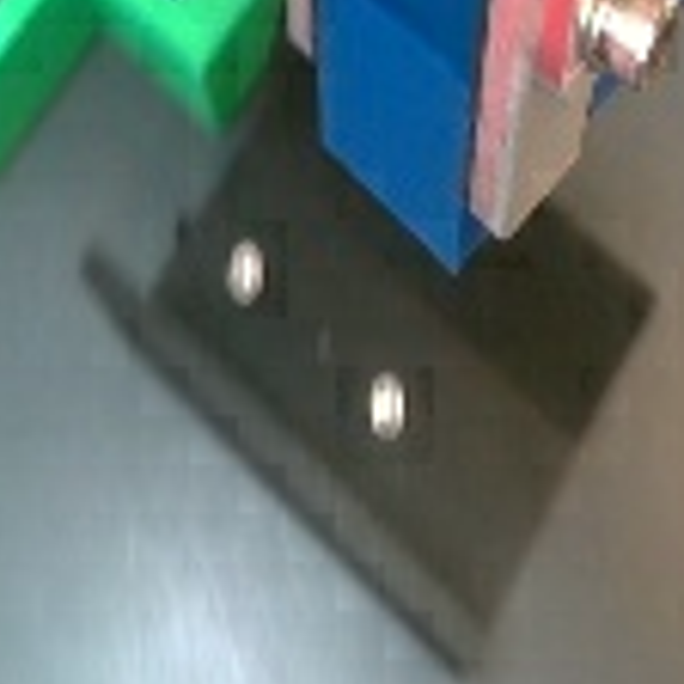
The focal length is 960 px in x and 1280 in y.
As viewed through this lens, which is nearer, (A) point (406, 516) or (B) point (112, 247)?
(A) point (406, 516)

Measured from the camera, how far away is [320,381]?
0.272 meters

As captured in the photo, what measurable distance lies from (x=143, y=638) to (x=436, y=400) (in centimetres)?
9.4

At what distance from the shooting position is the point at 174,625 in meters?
0.267

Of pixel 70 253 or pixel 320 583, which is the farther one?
pixel 70 253

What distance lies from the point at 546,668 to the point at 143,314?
13.6 centimetres

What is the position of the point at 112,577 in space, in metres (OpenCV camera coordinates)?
(-0.064, 0.049, 0.270)

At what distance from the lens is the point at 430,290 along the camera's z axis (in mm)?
275

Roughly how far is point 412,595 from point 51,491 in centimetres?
10.4

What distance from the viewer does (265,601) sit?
267 mm

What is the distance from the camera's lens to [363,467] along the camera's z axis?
266 mm

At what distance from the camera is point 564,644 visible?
10.27 inches

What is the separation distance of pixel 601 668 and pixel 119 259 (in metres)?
0.164

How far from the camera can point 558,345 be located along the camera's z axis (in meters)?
0.259

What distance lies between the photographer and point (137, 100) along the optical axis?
302 millimetres

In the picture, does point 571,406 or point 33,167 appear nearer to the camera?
point 571,406

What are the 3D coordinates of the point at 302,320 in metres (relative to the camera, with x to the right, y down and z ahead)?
(-0.011, -0.005, 0.276)

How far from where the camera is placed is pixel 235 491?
0.274 m

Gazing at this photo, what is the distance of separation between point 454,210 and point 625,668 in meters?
0.148

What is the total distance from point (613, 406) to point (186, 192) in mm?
136

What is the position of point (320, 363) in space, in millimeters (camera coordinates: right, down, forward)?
(-6, 4, 273)
